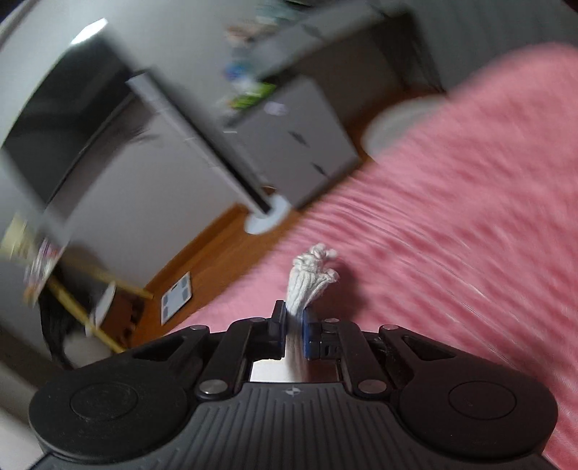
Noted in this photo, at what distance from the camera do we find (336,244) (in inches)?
9.17

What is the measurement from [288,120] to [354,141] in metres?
0.504

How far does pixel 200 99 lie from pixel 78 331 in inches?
64.54

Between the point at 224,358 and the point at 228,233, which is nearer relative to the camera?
the point at 224,358

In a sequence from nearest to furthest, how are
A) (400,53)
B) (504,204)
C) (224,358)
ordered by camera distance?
(224,358), (504,204), (400,53)

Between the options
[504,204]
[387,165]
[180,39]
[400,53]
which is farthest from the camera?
[400,53]

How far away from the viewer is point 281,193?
3.927ft

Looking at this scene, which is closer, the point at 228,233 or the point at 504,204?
the point at 504,204

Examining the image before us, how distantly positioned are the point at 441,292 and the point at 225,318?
0.664 ft

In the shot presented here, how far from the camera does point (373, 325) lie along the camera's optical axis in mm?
163

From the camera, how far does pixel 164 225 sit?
5.085 feet

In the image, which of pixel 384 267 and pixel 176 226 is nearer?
pixel 384 267

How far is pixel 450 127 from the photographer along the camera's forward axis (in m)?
0.243

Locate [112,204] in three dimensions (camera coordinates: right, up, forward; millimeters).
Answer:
(-1096, 248, 1368)

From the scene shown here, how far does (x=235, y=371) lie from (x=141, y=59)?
1.560 metres

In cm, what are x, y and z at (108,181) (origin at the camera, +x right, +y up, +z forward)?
(-109.1, 37.9, 130.0)

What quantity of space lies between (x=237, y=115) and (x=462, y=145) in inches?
38.51

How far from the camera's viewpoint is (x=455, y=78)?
1.071 m

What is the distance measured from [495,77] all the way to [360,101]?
4.636 feet

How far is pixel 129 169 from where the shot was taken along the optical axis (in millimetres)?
1321

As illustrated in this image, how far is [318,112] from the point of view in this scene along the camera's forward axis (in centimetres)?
106.2

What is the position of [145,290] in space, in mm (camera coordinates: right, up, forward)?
(-1031, -317, 1667)

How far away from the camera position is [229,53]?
113.2cm
